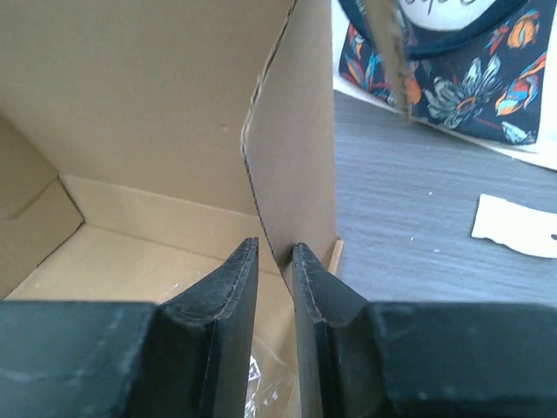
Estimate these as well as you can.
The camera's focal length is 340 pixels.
**Turning the photo 90 degrees so its left edge becomes the bottom, would the white paper tag at pixel (526, 230) be above or below the gripper?**
above

**Is the white paper tag at pixel (526, 230)'s pixel x-coordinate less than half the image width?**
no

